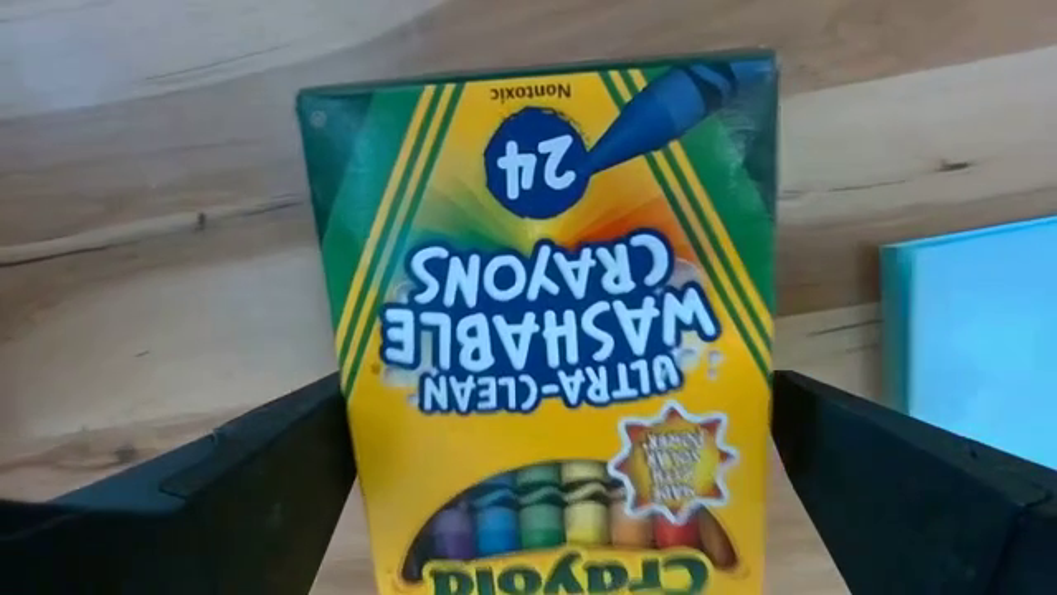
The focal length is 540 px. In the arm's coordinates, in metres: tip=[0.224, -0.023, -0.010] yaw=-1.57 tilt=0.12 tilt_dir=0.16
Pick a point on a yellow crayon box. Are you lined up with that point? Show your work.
Yellow crayon box: at (554, 314)
Where the gripper would land: (581, 396)
Offset right in the image ~ -0.006 m
Offset up in the image ~ 0.022 m
Image right, in the arm's axes = (cos(yaw), sin(yaw)) = (cos(-1.57), sin(-1.57)) = (0.001, -1.000)
Image up, in the arm's axes = (-sin(yaw), cos(yaw)) = (1.000, 0.001)
Move = offset right * image right + offset up * image up = -0.006 * (0.001, -1.000) + 0.022 * (1.000, 0.001) = (0.022, 0.006) m
New position = tip + move = (0.224, -0.023) + (0.022, 0.006) = (0.246, -0.017) m
Length of the move = sqrt(0.022**2 + 0.006**2) = 0.023 m
Lined up (within 0.02 m)? 0.023 >= 0.02, so no
